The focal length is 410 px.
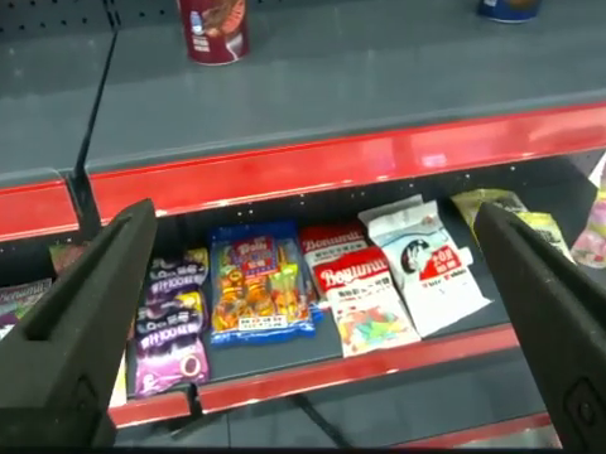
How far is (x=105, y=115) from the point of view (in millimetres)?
355

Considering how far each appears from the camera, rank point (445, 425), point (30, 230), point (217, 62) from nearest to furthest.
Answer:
point (30, 230) < point (217, 62) < point (445, 425)

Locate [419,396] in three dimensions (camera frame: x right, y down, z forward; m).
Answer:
(0.270, 0.394, 0.948)

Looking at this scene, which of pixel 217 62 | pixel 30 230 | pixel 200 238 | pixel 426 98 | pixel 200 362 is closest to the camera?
pixel 30 230

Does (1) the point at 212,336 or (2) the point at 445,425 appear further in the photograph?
(2) the point at 445,425

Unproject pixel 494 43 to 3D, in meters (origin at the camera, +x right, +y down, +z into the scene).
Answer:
(0.195, -0.188, 0.429)

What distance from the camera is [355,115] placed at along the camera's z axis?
1.114ft

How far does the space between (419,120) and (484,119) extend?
0.05 m

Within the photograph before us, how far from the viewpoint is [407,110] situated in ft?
1.12

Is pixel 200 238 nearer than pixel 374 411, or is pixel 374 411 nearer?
pixel 200 238

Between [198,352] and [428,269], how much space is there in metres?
0.39

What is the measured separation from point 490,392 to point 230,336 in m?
0.67

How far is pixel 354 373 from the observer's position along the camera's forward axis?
63.1 centimetres

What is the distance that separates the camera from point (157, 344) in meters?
0.62

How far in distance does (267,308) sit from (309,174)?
36.2 centimetres

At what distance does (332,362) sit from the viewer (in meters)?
0.62

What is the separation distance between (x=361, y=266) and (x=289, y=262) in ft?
0.40

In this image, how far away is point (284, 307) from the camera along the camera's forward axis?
0.64 metres

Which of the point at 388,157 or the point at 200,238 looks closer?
the point at 388,157

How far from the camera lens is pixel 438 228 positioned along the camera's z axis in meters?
0.73

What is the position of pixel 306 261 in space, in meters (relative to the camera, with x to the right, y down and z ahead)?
(0.005, 0.062, 0.717)

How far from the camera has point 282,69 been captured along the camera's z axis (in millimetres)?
406

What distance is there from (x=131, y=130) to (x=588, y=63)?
0.41 metres
